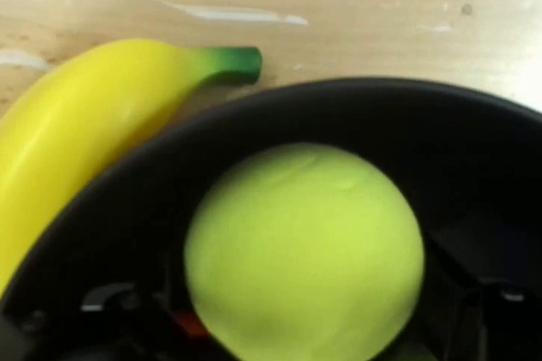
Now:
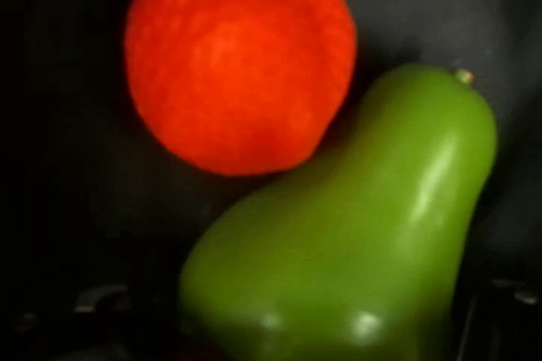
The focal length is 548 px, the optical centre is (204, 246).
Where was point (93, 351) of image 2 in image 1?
on the gripper
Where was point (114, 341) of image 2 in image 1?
on the gripper
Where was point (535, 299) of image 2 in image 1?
on the gripper
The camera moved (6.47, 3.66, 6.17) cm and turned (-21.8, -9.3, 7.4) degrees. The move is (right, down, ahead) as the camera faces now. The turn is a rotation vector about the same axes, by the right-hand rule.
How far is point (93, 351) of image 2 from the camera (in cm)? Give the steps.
In image 1: it moves with the camera, so can't triangulate
Depth by eye ~ 10.3 cm
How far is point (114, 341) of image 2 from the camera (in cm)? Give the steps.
In image 1: it moves with the camera, so can't triangulate
Depth by eye ~ 10.4 cm
